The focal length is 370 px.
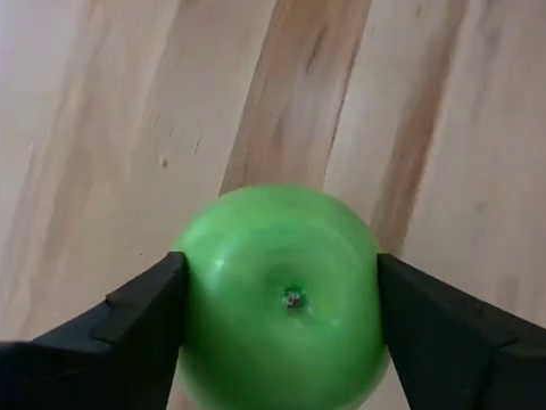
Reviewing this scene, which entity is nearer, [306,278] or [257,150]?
[306,278]

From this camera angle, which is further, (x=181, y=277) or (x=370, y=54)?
(x=370, y=54)

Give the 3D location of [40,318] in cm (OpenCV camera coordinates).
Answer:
(-10.4, 5.1, 15.8)

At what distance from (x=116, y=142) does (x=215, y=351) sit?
114 millimetres

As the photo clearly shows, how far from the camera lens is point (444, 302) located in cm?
7.6

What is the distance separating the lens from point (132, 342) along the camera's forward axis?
6.4 cm

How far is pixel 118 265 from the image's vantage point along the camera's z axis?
162 mm

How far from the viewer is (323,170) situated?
6.71 inches

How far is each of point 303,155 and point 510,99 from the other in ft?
0.34

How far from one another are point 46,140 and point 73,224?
40mm

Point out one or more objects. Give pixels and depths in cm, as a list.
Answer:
- green apple (280, 297): 9.1 cm

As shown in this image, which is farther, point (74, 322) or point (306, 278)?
point (306, 278)

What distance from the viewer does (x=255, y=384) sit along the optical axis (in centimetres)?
8.6

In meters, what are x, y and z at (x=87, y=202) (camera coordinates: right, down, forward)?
(-0.084, -0.001, 0.162)

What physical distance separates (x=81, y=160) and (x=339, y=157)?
0.386ft

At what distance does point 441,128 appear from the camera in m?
0.17

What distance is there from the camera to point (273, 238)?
92 mm

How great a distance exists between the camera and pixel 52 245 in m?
0.16
